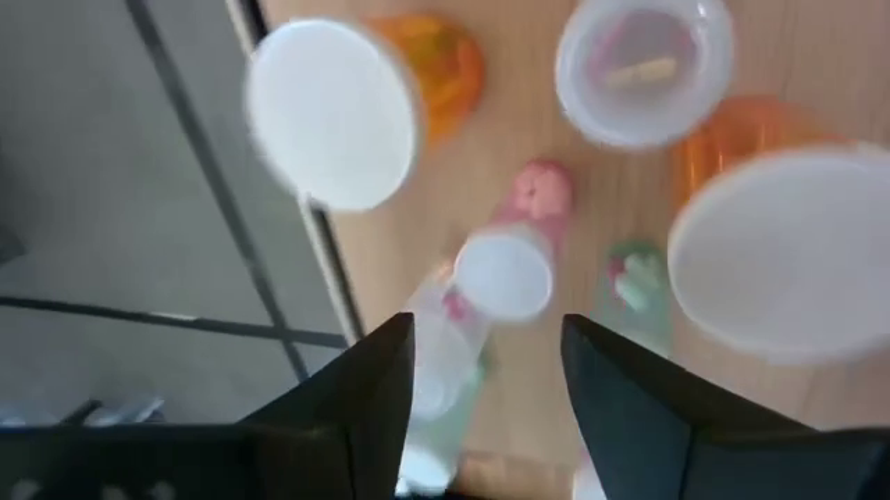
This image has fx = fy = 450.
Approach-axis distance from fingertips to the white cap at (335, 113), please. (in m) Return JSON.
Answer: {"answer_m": 0.011}
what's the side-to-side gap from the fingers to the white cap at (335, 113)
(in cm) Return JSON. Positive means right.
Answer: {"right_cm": -3.6}
